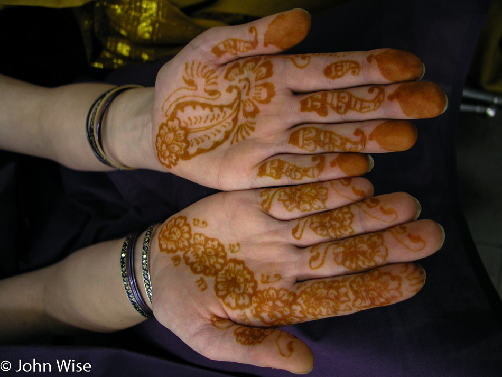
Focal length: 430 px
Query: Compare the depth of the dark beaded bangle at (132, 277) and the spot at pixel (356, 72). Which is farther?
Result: The dark beaded bangle at (132, 277)
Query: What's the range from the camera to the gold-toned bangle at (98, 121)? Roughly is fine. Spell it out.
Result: Twenty-eight centimetres
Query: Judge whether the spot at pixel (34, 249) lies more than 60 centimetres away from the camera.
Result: Nope
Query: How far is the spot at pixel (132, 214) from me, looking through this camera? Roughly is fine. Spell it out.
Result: Twenty-eight centimetres
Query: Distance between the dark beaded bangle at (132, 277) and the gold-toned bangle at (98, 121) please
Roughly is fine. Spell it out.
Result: Ten centimetres
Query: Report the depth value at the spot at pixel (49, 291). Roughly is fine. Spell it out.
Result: Twenty-eight centimetres
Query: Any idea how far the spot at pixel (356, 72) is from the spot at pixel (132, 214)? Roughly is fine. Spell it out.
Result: Seventeen centimetres
